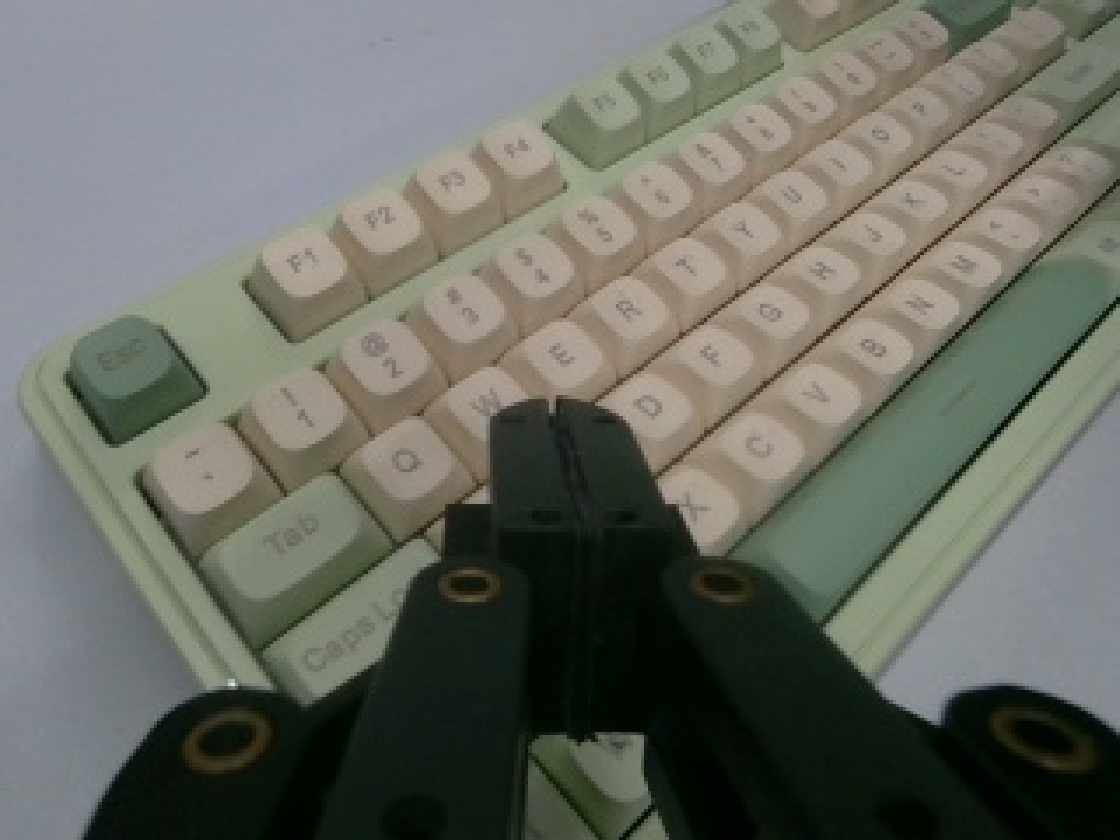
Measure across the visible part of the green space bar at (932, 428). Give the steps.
Actual size: about 1.7 cm
Edges: (896, 392), (963, 459)
Size in the image = sqrt((963 - 896)^2 + (459 - 392)^2) = 95 px
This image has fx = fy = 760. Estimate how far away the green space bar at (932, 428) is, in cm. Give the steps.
Depth = focal length * actual size / size in the image = 760 * 1.7 / 95 = 13.6 cm
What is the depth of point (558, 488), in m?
0.082
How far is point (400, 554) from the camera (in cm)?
12.8
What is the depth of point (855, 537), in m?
0.134
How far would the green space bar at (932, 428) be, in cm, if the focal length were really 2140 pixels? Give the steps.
Depth = focal length * actual size / size in the image = 2140 * 1.7 / 95 = 38.3 cm
